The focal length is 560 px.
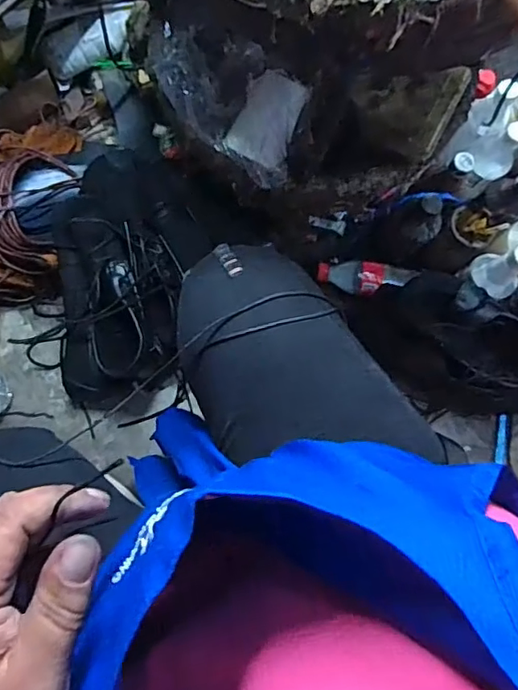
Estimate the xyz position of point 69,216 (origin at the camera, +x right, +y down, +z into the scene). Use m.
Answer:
(-0.273, -0.185, 0.759)

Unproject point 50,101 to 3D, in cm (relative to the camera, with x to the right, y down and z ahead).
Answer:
(-34.8, -40.4, 86.9)

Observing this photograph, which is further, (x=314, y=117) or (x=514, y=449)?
(x=514, y=449)

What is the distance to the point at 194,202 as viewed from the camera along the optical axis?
2.459 ft

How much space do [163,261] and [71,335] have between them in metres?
0.19

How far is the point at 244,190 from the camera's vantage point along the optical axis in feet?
2.11

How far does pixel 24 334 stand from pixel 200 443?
1.495 feet

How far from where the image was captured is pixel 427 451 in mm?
481

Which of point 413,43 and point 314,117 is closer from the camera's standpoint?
point 314,117

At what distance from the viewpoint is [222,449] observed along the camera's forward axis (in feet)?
1.68

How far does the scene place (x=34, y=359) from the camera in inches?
32.60

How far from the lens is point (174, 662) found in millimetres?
258

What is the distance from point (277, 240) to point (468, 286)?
285 mm

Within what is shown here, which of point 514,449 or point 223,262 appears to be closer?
point 223,262

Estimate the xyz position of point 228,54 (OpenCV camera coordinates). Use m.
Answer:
(-0.035, -0.301, 0.555)

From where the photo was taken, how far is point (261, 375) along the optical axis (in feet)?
1.57

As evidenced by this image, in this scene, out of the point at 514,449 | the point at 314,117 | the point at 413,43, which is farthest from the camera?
the point at 514,449

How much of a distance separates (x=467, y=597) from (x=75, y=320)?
0.67 m

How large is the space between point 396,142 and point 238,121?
175 millimetres

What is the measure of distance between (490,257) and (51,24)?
2.430 feet

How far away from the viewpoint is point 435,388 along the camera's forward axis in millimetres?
836

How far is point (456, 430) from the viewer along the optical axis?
901mm

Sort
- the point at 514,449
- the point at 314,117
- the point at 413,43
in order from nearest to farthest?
the point at 314,117 → the point at 413,43 → the point at 514,449
